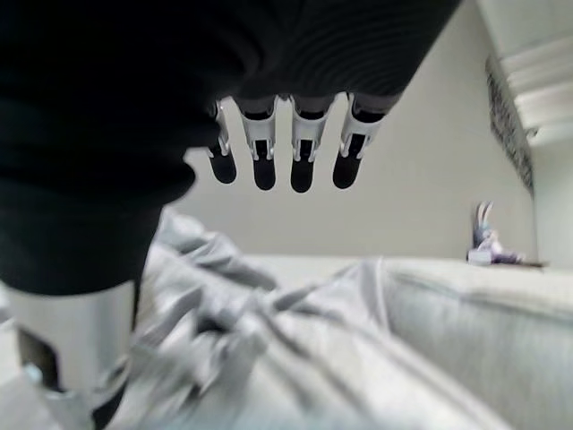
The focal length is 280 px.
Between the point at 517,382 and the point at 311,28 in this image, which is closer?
the point at 311,28

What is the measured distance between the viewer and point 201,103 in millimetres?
54

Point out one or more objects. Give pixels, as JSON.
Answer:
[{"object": "cloth", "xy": [295, 359]}]

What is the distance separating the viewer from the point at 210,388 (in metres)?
0.162

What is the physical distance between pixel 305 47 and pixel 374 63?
18 millimetres

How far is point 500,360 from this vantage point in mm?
206

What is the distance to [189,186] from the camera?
64 mm

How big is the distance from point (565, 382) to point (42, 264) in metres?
0.283

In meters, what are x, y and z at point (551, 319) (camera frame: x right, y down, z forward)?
(0.200, 0.065, 0.202)

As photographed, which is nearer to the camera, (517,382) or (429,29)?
(429,29)

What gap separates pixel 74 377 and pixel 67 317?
0.058 ft

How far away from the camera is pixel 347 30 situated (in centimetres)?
5.9

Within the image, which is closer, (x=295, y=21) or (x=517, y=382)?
(x=295, y=21)

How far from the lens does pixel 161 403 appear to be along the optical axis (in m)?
0.153

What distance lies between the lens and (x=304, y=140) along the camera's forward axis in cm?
15.5

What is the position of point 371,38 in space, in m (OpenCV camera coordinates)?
(0.021, -0.041, 0.062)

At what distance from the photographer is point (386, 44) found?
2.50 inches

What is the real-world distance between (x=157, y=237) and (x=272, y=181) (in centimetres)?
14.4
